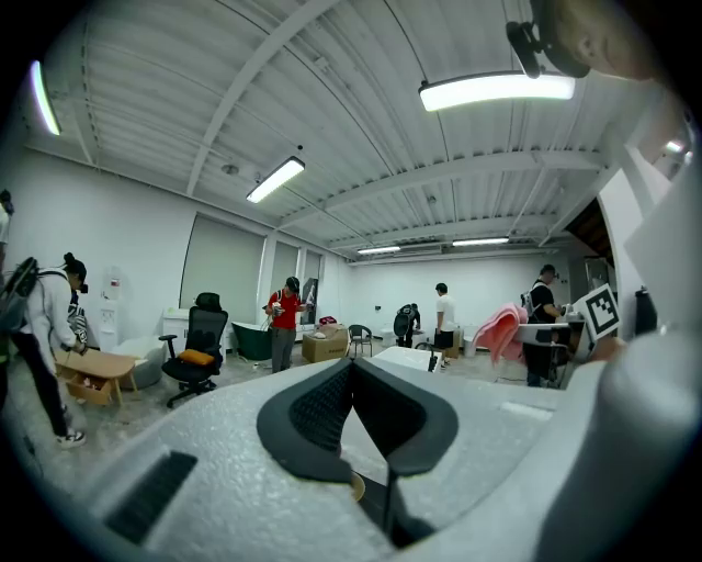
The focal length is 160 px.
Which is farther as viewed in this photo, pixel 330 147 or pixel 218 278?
pixel 218 278

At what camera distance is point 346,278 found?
18.699ft

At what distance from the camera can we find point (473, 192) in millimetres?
2056

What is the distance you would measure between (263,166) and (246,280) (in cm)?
227.3

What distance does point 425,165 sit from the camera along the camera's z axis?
5.712 ft

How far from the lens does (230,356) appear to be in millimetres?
2431

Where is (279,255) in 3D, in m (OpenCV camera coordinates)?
(-1.743, -0.478, 3.816)

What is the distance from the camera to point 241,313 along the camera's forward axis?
2986 millimetres

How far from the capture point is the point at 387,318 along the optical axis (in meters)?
5.00

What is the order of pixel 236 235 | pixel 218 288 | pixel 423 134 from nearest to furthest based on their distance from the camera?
pixel 423 134, pixel 218 288, pixel 236 235

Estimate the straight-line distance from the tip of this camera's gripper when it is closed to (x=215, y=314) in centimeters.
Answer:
216.6

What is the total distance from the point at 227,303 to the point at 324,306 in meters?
2.64

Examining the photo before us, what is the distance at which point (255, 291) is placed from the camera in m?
3.28

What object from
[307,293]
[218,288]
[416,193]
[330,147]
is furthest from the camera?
[307,293]

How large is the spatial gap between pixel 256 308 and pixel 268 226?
6.142 feet

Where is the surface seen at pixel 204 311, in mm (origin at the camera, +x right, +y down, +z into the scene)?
(-1694, 421, 1528)

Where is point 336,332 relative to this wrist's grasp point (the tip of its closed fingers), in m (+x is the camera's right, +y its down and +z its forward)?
(-0.306, 1.089, 3.089)

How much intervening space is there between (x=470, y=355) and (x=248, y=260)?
5.46 metres

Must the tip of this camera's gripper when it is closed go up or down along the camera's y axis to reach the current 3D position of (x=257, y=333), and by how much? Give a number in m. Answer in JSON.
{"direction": "down", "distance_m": 0.940}

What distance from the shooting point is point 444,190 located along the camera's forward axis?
2150mm

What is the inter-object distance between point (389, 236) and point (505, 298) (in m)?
3.49

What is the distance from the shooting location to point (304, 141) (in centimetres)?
150.2

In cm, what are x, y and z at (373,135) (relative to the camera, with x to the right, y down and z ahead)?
(23.3, -145.4, 142.1)

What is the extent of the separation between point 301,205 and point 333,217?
2.230ft

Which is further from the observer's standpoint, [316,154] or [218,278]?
[218,278]

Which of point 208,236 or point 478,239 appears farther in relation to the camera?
point 478,239

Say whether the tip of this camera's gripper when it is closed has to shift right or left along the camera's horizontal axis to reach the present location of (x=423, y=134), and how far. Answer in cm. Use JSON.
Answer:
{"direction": "right", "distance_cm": 73.8}
